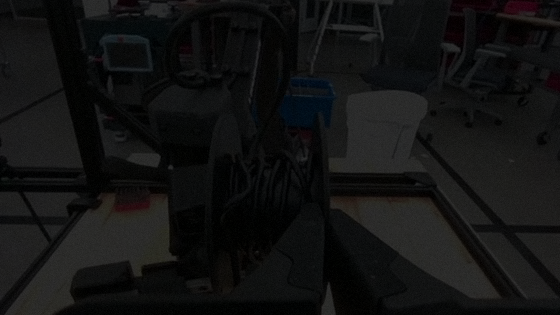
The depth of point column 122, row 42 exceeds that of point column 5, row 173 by 4.8 feet.
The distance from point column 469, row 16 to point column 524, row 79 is 2.9 feet.
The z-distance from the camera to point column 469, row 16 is 10.3 feet.
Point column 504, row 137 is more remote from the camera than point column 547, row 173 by 1.8 feet.
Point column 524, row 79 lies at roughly 10.9 feet from the camera.
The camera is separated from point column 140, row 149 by 8.2 feet.
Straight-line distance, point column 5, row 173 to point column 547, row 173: 10.0 feet.
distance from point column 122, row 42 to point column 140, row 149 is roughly 2.4 feet
